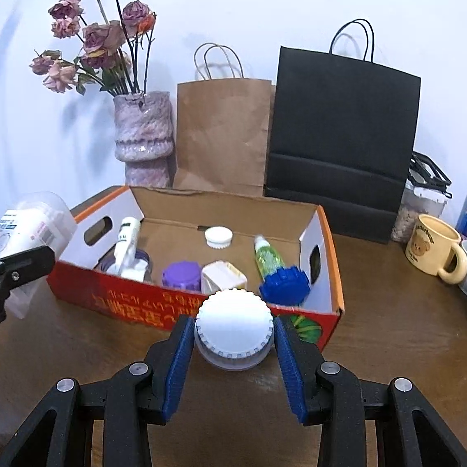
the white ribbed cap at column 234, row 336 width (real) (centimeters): 3.6
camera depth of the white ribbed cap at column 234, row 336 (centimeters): 11.0
